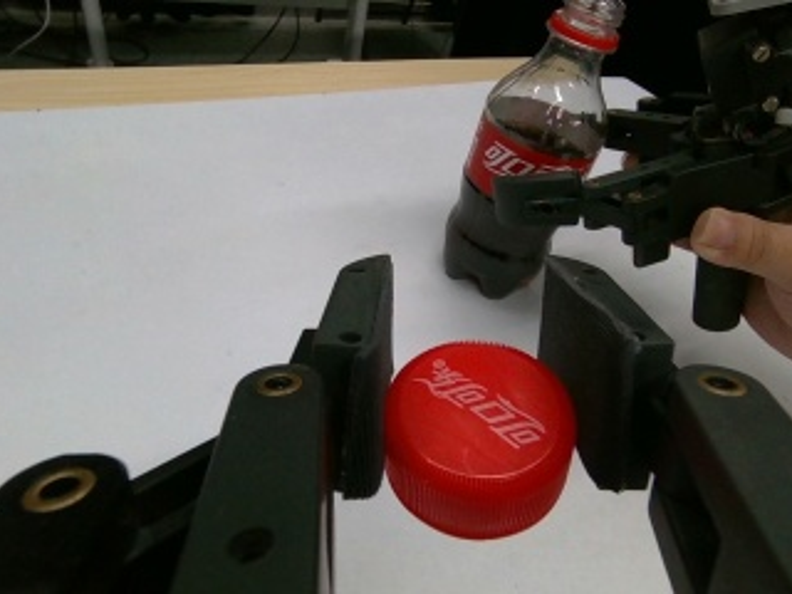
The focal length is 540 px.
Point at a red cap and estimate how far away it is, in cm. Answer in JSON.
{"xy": [478, 409], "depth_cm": 8.4}
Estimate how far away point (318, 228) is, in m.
0.323
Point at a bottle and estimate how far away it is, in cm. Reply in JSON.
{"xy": [540, 127], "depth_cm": 24.2}
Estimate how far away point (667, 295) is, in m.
0.357
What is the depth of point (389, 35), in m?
2.187
